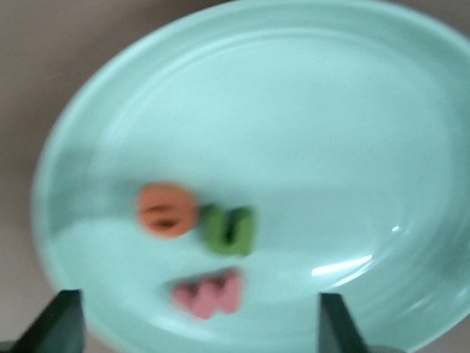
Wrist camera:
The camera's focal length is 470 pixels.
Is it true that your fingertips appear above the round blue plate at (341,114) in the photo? no
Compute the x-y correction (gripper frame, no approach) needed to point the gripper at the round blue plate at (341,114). right 5.4 centimeters; up 6.7 centimeters
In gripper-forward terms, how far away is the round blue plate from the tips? 3.2 centimeters
